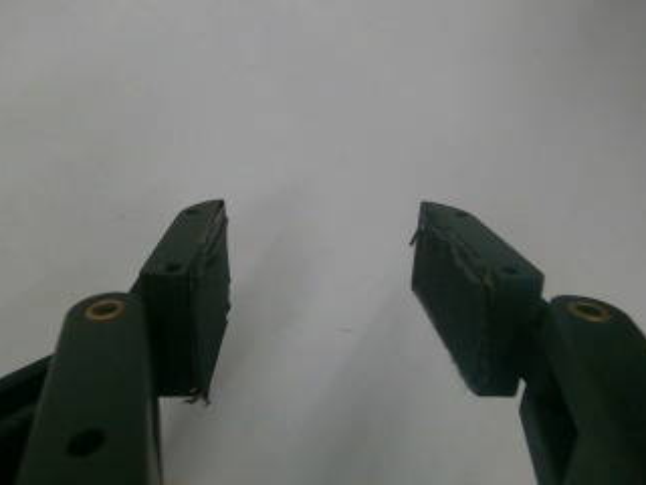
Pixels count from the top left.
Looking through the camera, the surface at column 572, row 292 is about 7.1 in away.
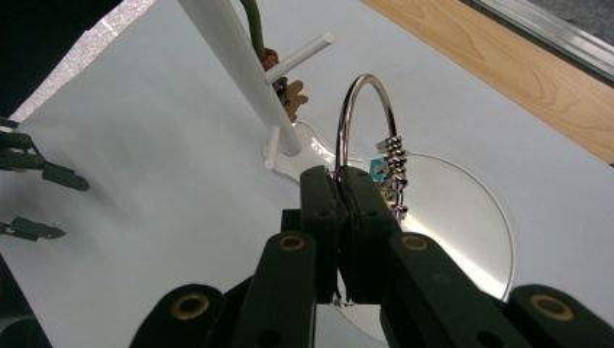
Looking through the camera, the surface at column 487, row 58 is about 13.5 in away.
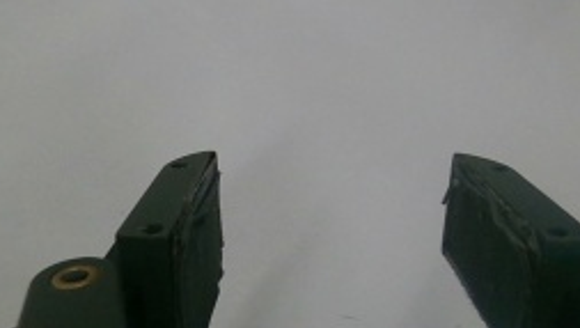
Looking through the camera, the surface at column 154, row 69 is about 7.6 in away.
